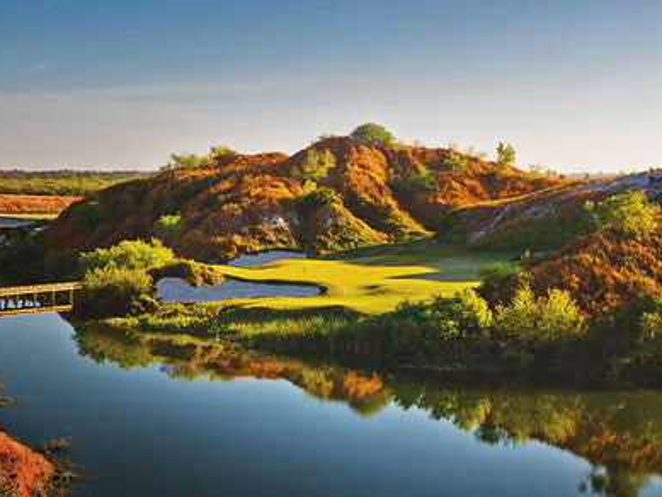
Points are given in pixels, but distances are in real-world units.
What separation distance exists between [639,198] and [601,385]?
10.8 meters

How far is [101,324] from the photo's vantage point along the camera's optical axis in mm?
37289

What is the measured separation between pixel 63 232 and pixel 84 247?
6.87 m

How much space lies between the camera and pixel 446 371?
2824cm

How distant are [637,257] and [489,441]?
45.0 ft

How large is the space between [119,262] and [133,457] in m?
25.9

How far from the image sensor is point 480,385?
2658 centimetres

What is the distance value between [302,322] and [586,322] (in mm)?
12555

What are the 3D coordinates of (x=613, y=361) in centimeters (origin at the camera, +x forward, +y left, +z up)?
(2803, -1124, -451)

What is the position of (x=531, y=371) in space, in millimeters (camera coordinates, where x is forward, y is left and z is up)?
(27995, -8006, -4927)

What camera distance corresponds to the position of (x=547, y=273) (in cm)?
3059

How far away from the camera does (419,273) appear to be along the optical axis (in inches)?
1794

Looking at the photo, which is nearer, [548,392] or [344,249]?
[548,392]

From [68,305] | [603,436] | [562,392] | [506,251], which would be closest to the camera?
[603,436]

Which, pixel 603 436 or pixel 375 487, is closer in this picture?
pixel 375 487

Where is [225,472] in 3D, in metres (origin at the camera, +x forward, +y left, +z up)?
(18.41, 2.81, -5.96)

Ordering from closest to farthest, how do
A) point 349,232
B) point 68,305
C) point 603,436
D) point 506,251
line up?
point 603,436 → point 68,305 → point 506,251 → point 349,232

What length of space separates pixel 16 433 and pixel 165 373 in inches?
317

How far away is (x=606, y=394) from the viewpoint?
999 inches

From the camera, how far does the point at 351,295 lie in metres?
37.6

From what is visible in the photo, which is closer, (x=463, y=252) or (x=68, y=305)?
(x=68, y=305)

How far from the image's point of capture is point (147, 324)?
36466mm

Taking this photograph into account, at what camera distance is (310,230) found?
217ft
